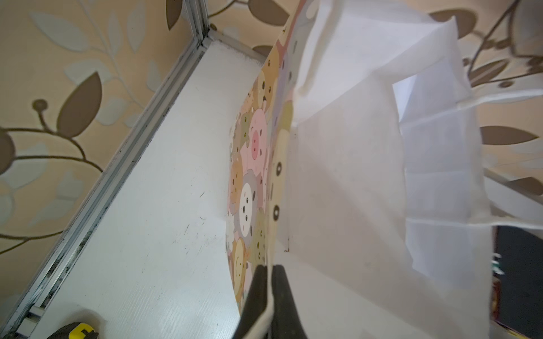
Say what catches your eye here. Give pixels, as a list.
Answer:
- paper bag [352, 176]

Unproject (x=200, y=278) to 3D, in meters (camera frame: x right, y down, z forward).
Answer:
(-0.135, 0.194, 0.359)

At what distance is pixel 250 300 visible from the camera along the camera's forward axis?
6.9cm

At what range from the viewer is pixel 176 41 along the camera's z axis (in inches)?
18.45

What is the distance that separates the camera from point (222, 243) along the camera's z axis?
0.378 meters

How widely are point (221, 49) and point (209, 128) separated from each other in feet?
0.669

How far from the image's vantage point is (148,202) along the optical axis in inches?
14.73

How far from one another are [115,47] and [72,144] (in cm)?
17.5

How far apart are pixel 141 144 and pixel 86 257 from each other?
0.216m

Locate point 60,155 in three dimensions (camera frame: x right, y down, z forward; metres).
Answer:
(-0.351, -0.023, 0.314)

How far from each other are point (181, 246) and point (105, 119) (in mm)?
276

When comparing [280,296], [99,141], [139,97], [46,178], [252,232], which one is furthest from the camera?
[139,97]

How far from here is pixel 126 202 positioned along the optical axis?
0.368 m

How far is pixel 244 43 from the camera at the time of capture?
511mm

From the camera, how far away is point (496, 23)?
0.943 ft

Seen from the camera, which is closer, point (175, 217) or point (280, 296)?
point (280, 296)

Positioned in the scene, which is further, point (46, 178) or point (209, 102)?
point (209, 102)

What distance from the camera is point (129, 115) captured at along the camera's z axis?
1.385ft
